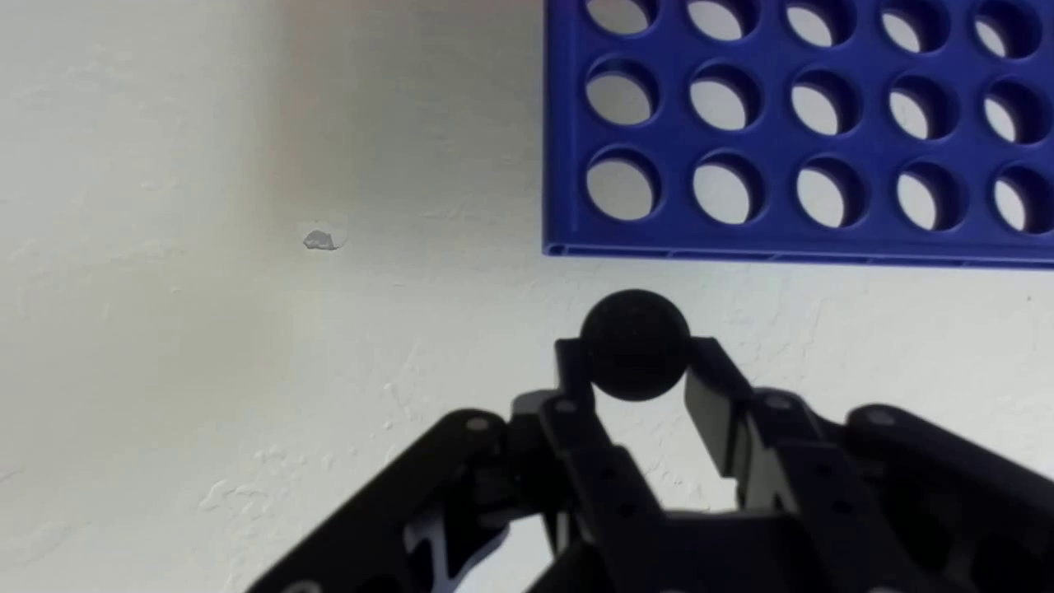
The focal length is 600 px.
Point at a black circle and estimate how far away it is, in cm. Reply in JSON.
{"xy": [635, 328], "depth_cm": 16.7}
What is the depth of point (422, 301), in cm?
27.0
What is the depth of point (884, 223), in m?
0.193
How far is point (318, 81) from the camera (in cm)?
26.6
